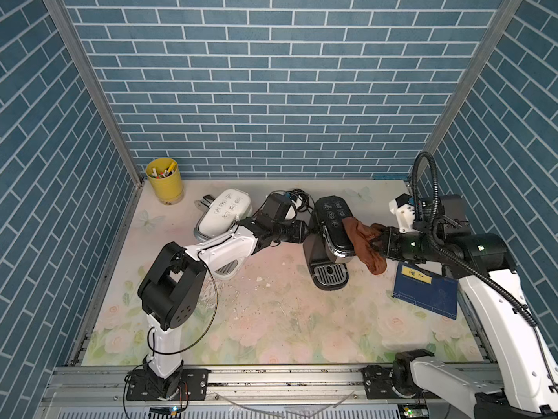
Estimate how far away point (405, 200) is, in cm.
63.7
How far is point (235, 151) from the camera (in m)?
1.168
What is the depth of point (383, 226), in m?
0.743
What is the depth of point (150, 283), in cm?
51.8
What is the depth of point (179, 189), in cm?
110.4
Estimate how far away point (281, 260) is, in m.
0.992
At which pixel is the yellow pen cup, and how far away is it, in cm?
(164, 176), 103.9 cm
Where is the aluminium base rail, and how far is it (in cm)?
(306, 397), 74.5 cm
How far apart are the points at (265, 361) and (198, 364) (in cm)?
18.4
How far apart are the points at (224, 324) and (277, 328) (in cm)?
15.8
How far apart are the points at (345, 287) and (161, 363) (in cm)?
57.4
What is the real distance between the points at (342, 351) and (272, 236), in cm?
40.0
